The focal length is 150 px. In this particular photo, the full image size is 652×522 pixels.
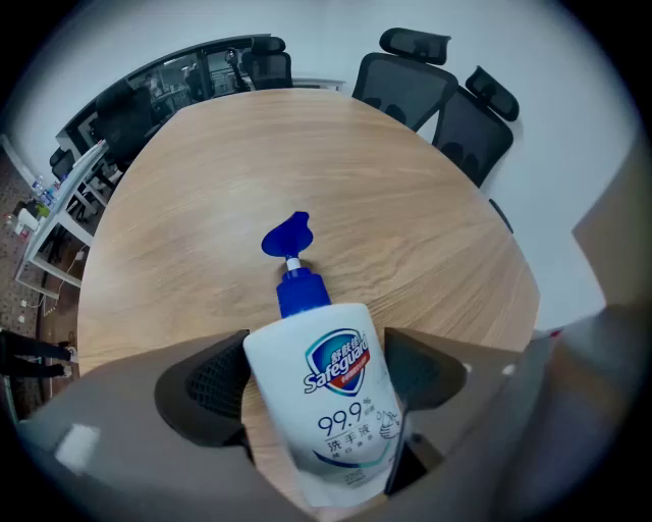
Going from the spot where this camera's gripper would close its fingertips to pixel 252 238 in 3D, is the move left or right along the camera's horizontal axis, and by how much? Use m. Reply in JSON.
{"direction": "left", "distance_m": 0.070}

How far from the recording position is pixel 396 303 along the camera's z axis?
0.12 m

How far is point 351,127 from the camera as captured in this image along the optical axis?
257 mm

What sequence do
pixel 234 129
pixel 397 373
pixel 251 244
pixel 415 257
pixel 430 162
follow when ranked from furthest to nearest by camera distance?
pixel 430 162 → pixel 234 129 → pixel 415 257 → pixel 251 244 → pixel 397 373

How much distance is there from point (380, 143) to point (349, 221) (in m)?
0.23

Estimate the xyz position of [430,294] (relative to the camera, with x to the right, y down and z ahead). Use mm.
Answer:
(99, 32, 128)

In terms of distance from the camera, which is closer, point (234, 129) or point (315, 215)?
point (315, 215)

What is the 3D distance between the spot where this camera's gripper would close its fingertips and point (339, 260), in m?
0.06

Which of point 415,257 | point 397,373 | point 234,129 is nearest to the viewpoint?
point 397,373

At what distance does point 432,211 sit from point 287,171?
7.62 inches

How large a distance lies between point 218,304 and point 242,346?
0.05 m

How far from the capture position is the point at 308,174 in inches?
6.53

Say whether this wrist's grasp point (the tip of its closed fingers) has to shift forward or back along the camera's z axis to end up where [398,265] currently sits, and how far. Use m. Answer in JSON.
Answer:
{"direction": "forward", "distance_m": 0.025}

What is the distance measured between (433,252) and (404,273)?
5.3cm

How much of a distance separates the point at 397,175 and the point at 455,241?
123 mm

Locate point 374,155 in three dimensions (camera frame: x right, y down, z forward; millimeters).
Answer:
(78, -170, 214)

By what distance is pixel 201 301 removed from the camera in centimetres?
9.5

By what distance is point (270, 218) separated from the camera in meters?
0.13

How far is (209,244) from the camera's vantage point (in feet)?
0.37

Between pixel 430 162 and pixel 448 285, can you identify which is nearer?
pixel 448 285

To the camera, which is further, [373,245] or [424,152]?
[424,152]

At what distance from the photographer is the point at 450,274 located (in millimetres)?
141

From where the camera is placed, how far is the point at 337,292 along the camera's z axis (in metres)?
0.12

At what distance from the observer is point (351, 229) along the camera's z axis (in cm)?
14.2

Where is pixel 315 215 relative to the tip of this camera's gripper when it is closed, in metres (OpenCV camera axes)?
(-0.018, -0.096, 0.032)

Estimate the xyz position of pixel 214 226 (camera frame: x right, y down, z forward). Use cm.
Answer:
(-10.1, -3.1, 12.1)

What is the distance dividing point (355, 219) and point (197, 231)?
5.95 inches
